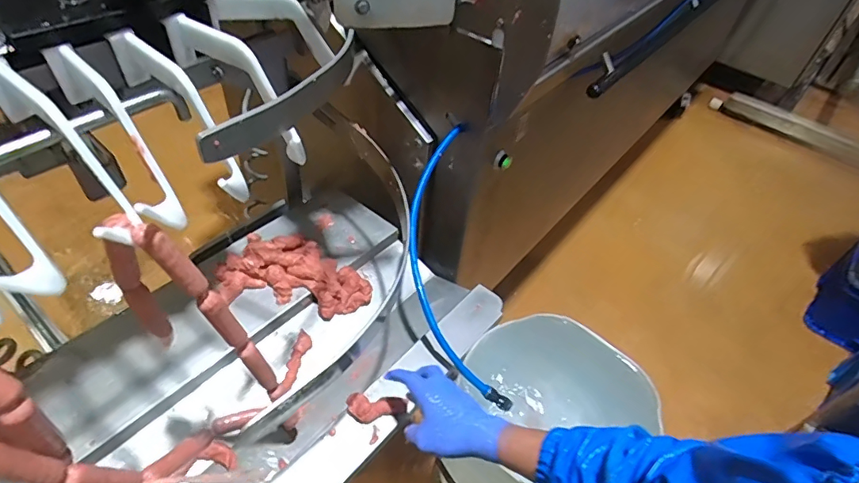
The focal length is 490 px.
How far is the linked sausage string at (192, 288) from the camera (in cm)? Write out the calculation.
Endpoints: (109, 217), (272, 398)
True size ≈ 24.9 cm
Apparent size = √((272 - 109)² + (398 - 217)²) = 244 px
Depth = focal length · true size / apparent size = 490 · 24.9 / 244 = 50.0 cm
